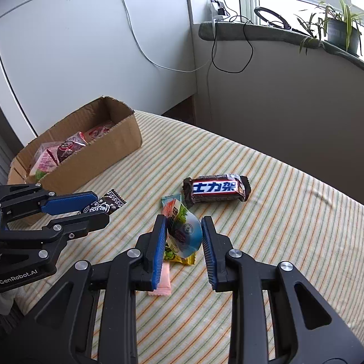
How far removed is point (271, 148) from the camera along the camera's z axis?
61.3 cm

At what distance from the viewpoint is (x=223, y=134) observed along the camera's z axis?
2.424 ft

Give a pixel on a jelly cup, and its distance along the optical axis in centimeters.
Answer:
(185, 234), 10.4 centimeters

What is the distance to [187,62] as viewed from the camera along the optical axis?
0.547m

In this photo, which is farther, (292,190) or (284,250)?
(292,190)

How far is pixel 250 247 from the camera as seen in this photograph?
16.2 cm

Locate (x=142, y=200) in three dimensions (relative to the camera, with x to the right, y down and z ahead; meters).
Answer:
(-0.050, 0.024, 0.214)

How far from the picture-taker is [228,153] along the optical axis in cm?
24.7

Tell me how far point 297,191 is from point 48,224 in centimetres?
27.2

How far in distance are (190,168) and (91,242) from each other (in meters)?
0.164

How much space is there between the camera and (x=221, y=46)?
45.4cm

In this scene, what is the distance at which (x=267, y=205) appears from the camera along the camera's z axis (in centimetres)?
18.8

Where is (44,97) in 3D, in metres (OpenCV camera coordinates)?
(-0.305, -0.184, 0.256)

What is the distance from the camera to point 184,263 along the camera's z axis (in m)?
0.161

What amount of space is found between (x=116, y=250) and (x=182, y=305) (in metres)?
0.094

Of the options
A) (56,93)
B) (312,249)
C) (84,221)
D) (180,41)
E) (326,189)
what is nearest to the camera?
(84,221)

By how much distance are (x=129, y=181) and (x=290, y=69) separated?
0.545 meters

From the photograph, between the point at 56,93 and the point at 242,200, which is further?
the point at 56,93
